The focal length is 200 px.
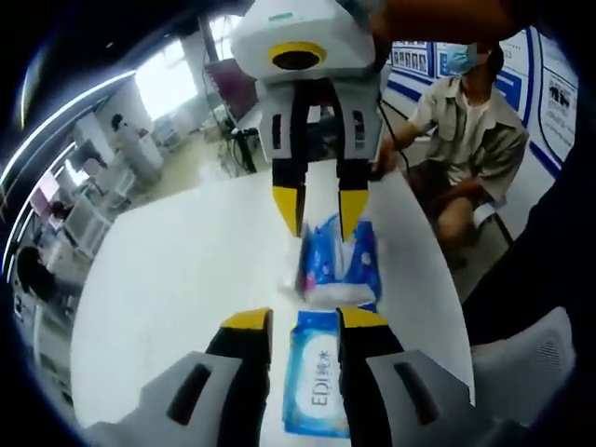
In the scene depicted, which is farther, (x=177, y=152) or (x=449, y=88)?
(x=177, y=152)

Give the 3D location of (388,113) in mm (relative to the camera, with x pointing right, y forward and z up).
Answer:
(1332, 2596, 1737)

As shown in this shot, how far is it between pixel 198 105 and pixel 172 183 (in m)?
2.274

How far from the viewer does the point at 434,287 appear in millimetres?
247

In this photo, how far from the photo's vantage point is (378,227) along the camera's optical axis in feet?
1.128

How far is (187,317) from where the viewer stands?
0.934 ft

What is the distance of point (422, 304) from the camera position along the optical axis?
0.236 meters

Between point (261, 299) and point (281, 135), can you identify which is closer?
point (281, 135)

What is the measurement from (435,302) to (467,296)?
0.924 metres

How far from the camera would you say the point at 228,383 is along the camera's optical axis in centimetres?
4.4

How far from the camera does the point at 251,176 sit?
53.7 cm

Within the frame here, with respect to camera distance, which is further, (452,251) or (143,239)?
(452,251)

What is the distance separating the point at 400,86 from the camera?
2.118 metres

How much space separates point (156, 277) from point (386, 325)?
19.27 inches

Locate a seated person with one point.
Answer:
(466, 130)

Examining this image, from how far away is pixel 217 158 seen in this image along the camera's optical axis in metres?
2.459

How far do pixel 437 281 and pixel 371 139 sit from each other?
26.0cm

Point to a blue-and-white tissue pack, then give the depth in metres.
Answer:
[316, 377], 0.175 metres

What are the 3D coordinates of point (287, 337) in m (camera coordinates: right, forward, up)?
(-0.026, 0.247, -0.166)
